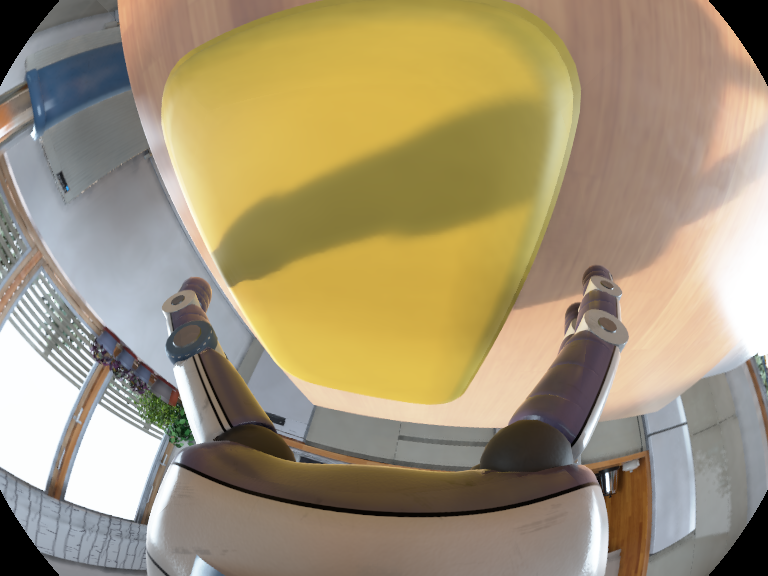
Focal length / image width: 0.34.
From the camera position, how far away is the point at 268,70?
43mm

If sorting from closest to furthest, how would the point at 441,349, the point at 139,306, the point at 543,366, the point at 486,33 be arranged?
the point at 486,33, the point at 441,349, the point at 543,366, the point at 139,306

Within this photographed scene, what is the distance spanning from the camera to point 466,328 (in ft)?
0.313

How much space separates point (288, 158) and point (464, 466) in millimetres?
1637

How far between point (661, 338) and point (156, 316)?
1903mm

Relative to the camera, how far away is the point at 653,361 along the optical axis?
0.196m

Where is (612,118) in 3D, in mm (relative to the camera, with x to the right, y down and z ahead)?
(116, -86, 76)

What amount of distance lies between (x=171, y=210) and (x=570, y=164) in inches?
70.56

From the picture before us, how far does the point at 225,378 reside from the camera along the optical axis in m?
0.060

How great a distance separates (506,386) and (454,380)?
0.655 ft

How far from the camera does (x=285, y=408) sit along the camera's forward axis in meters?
1.560

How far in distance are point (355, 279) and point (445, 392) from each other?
0.308ft

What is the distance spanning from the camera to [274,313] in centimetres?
11.5

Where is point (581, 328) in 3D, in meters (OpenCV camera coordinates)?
(0.060, 0.012, 0.063)

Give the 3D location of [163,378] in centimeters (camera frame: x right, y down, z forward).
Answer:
(-140.3, 57.6, 117.6)

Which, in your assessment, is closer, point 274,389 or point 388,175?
point 388,175

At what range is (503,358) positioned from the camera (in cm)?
23.6

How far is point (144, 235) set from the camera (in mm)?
1002

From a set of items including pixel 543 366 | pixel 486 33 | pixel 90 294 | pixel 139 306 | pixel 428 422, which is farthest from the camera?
pixel 139 306

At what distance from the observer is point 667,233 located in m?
0.102

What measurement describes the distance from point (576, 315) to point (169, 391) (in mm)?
1958

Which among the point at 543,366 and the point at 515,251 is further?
the point at 543,366

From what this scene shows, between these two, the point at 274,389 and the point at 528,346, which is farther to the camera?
the point at 274,389
